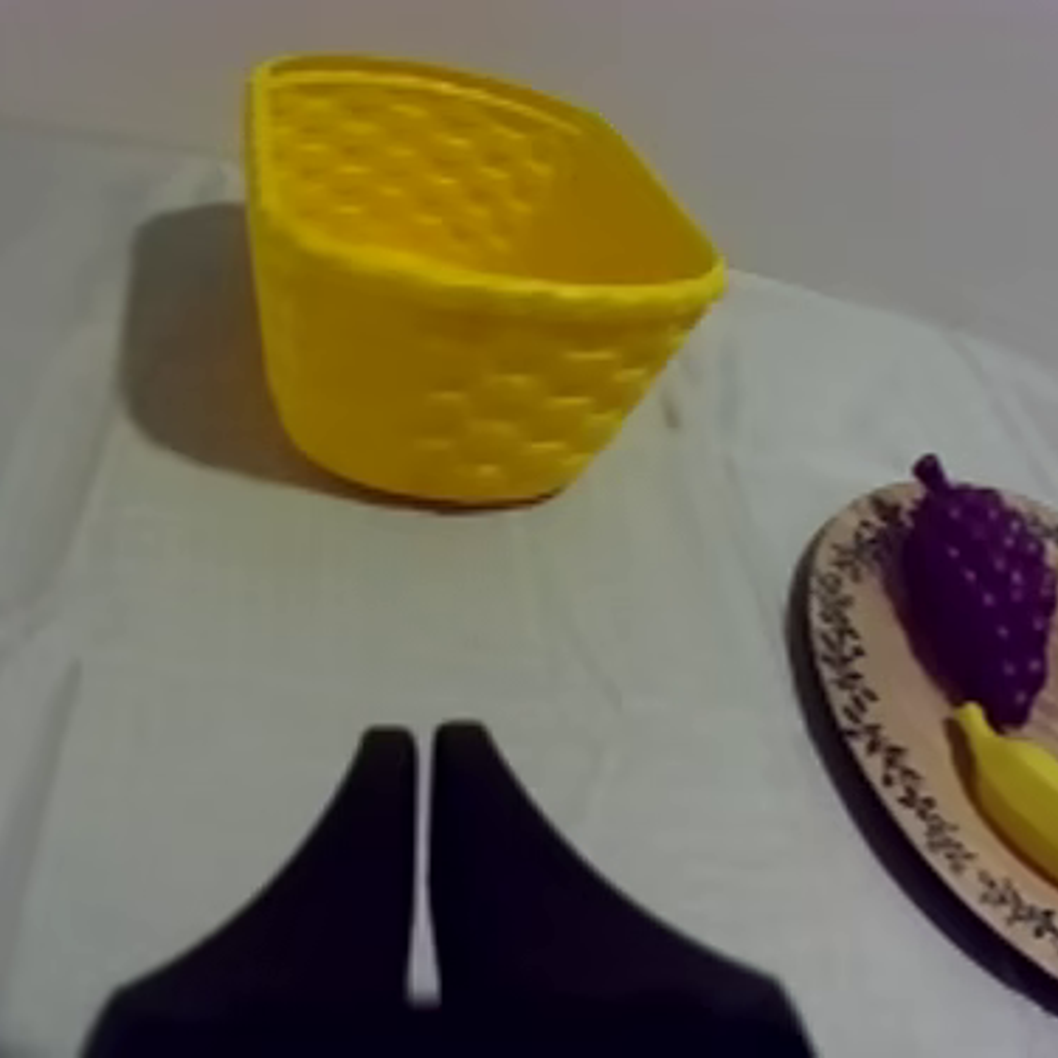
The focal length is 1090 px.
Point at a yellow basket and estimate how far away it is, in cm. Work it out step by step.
Position in the image: (505, 358)
Edge pixels: (257, 279), (721, 279)
Apparent size = 721 − 257 = 464 px
True size ≈ 17.8 cm
Distance from the camera = focal length × true size / apparent size = 1090 × 17.8 / 464 = 41.8 cm
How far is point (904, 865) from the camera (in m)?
0.35
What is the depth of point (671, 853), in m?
0.34
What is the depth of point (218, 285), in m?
0.54
